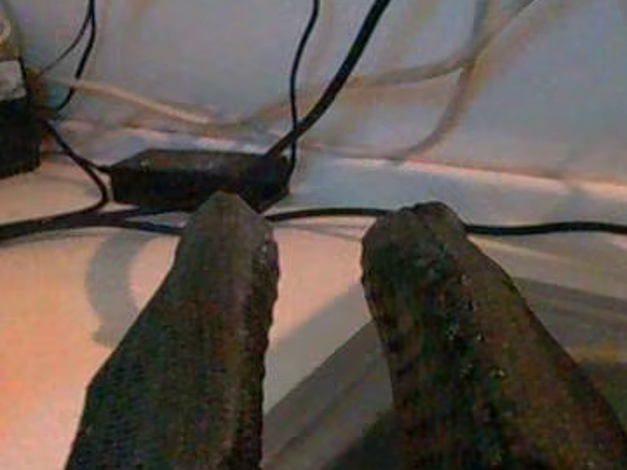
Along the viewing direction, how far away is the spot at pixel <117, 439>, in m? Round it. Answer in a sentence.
The camera sees the spot at pixel <117, 439> at a depth of 0.06 m.
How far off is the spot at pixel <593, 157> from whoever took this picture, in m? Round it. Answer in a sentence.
The depth of the spot at pixel <593, 157> is 0.40 m.
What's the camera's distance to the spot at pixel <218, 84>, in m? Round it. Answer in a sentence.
Relative to the camera, the spot at pixel <218, 84> sits at a depth of 0.53 m.
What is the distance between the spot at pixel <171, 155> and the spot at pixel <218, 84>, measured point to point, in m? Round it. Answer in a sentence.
Measured in 3D, the distance from the spot at pixel <171, 155> to the spot at pixel <218, 84> is 0.07 m.
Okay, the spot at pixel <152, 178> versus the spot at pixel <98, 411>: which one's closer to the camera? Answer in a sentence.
Looking at the spot at pixel <152, 178> and the spot at pixel <98, 411>, the camera sits closer to the spot at pixel <98, 411>.
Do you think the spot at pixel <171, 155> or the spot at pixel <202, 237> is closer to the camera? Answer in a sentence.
Looking at the spot at pixel <171, 155> and the spot at pixel <202, 237>, the camera sits closer to the spot at pixel <202, 237>.
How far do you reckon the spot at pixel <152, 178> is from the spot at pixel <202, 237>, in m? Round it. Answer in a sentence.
The segment joining the spot at pixel <152, 178> and the spot at pixel <202, 237> has a length of 0.44 m.
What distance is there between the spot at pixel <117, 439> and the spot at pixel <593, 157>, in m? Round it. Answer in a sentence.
The 3D distance between the spot at pixel <117, 439> and the spot at pixel <593, 157> comes to 0.39 m.
